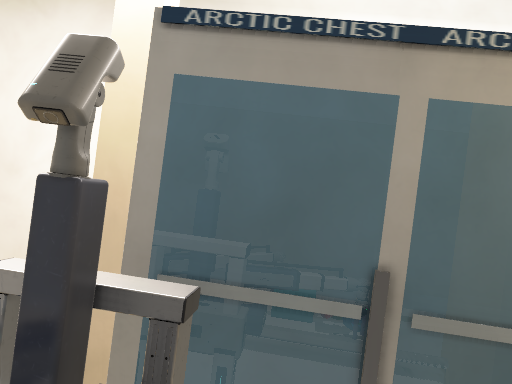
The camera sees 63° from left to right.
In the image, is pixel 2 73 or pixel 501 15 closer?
pixel 501 15

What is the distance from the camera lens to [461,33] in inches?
45.90

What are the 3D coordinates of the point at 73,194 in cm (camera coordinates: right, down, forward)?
(-29.6, 0.4, 67.7)

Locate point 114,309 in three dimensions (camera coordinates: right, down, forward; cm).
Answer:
(-26.5, 22.0, 78.2)

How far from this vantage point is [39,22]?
3.27m

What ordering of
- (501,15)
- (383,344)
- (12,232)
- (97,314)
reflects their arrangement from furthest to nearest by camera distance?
(12,232) > (501,15) > (97,314) > (383,344)

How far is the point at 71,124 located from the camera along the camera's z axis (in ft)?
2.16

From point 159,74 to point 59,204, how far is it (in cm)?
71.0

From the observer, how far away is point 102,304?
785 mm

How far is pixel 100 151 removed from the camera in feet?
5.98

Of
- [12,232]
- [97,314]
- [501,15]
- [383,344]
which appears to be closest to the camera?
[383,344]

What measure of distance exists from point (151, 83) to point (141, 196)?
348 mm

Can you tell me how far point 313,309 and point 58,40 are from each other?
10.041 ft

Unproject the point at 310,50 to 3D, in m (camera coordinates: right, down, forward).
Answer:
(0.160, -0.416, 1.227)

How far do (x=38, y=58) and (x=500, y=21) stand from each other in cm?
341.0

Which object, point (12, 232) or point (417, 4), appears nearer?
point (417, 4)

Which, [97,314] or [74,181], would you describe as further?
[97,314]

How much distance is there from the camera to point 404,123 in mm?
1193

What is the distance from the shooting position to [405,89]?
1.19m

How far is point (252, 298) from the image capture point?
1.23 m

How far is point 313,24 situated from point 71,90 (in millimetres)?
805

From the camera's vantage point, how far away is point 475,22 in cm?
289.5

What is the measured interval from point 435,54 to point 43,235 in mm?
1097
